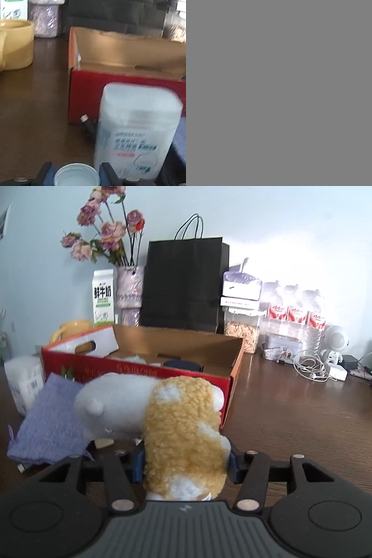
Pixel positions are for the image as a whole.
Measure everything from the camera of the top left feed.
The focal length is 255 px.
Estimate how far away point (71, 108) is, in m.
0.297
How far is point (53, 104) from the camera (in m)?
0.349
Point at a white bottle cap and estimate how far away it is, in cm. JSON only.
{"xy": [76, 183], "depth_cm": 12.9}
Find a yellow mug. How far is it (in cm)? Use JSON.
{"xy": [7, 47], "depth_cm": 41.8}
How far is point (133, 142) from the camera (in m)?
0.200
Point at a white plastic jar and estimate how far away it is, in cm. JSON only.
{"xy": [135, 131], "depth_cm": 19.5}
